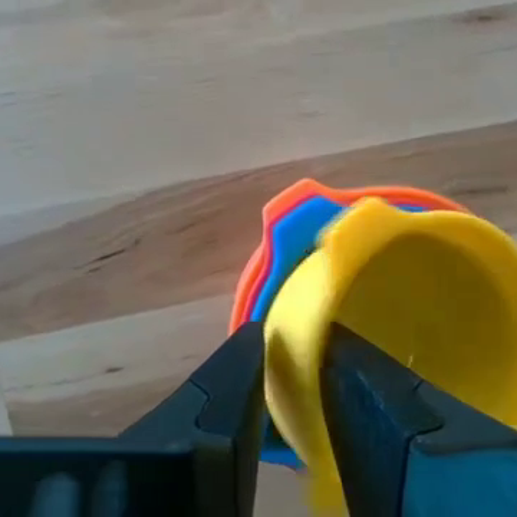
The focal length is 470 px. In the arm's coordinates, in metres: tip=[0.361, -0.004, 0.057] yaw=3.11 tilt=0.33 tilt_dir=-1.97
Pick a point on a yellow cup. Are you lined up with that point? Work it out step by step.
Yellow cup: at (424, 279)
Spot straight below the gripper: (295, 343)
Error right in the picture ≈ 0.037 m
Error up in the picture ≈ 0.014 m
Picture right, in the arm's axes = (cos(yaw), sin(yaw)) = (cos(3.11), sin(3.11)) = (-1.000, 0.032)
Picture up, in the arm's axes = (-sin(yaw), cos(yaw)) = (-0.032, -1.000)
Move = error right × picture right + error up × picture up = 0.037 × (-1.000, 0.032) + 0.014 × (-0.032, -1.000) = (-0.037, -0.013) m
Target = tip + move = (0.361, -0.004) + (-0.037, -0.013) = (0.324, -0.017) m
Length of the move = √((-0.037)² + (-0.013)²) = 0.039 m
Lined up (within 0.02 m)? 0.039 ≥ 0.02, so no
